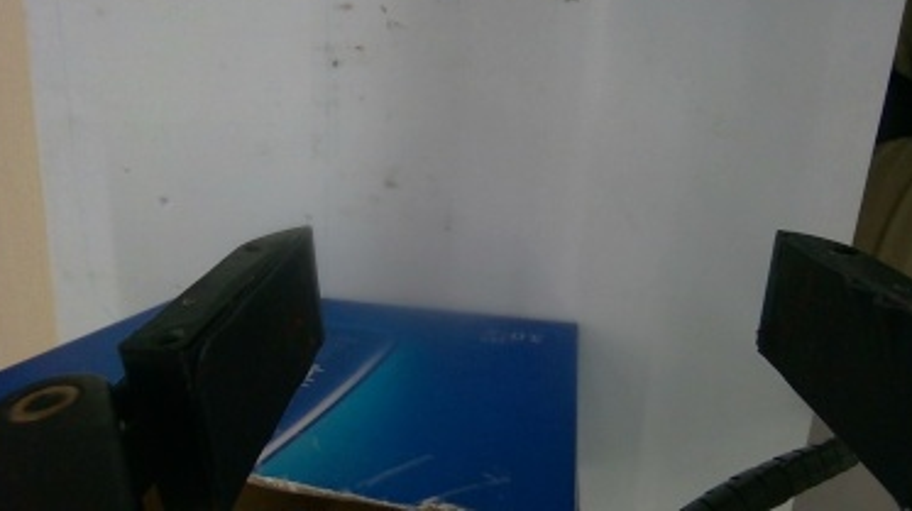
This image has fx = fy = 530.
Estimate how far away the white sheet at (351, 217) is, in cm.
32.8
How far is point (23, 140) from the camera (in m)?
0.353
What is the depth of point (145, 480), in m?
0.063
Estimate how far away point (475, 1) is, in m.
0.287
